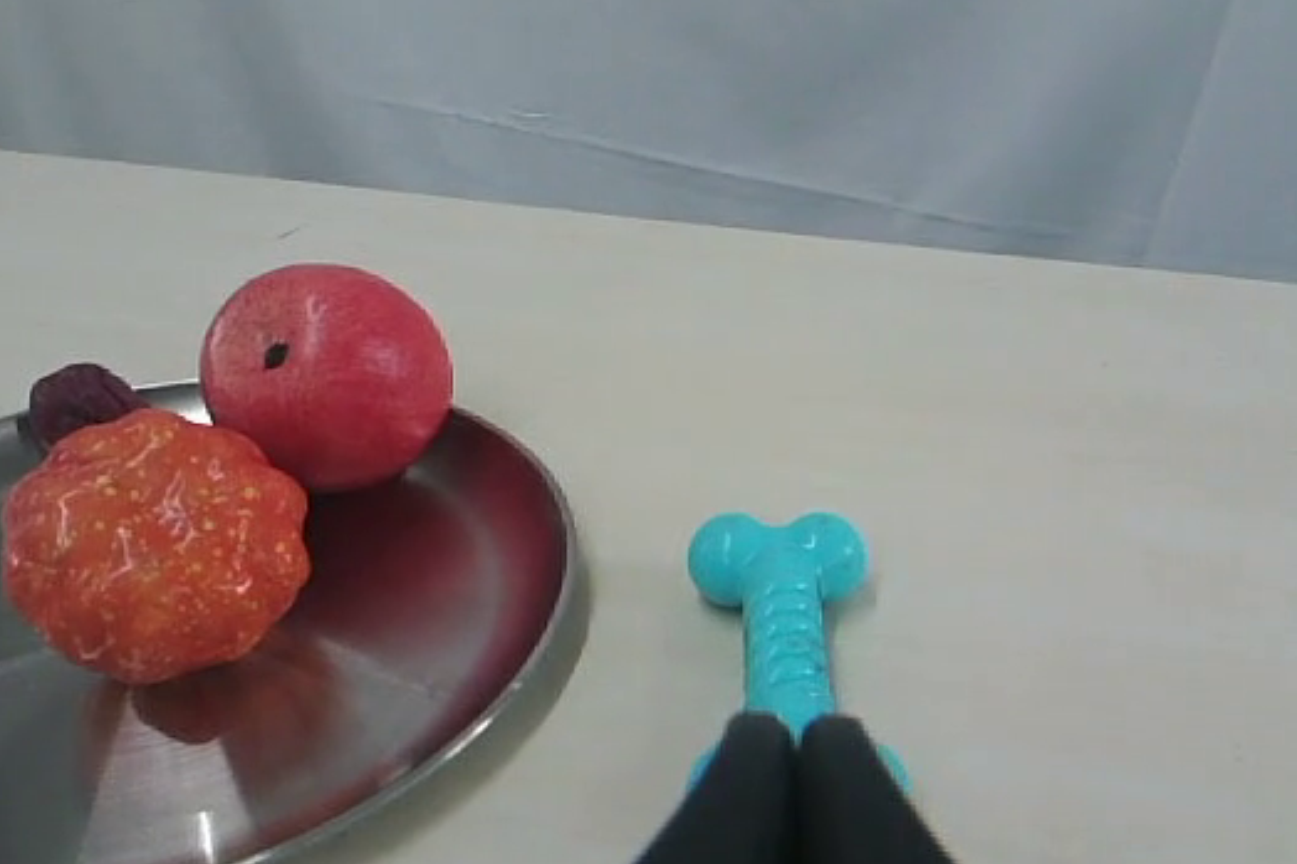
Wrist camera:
the orange-red lumpy toy located at column 157, row 558 camera range - 35.7cm
grip width for the orange-red lumpy toy located at column 157, row 558 - 8.1cm
distance camera to the plate located at column 122, row 795 - 34.3cm
distance camera to the red apple located at column 327, row 362 - 42.5cm
